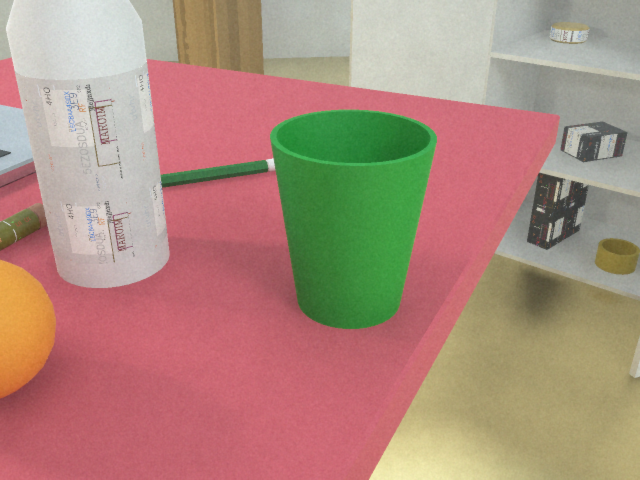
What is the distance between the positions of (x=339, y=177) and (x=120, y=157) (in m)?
0.121

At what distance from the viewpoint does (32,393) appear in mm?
287

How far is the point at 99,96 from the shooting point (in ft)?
1.033

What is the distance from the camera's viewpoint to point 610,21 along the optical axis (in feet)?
5.258

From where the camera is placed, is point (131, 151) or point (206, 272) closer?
point (131, 151)

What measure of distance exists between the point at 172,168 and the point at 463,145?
23.7 cm

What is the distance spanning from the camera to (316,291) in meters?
0.321

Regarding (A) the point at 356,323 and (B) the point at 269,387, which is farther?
(A) the point at 356,323

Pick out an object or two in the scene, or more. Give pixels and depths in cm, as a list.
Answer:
- cup [351, 209]: 28.8 cm

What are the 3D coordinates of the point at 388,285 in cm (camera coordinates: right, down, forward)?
(3.3, 2.2, 32.0)

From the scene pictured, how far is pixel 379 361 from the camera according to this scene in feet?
1.006

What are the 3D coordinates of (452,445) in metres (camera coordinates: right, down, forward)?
(0.218, 0.338, 1.103)

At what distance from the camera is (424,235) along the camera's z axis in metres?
0.415

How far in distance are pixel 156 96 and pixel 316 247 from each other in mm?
434

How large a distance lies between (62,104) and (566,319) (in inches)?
51.23

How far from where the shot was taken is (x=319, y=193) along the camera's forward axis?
287mm

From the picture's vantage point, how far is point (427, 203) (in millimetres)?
456
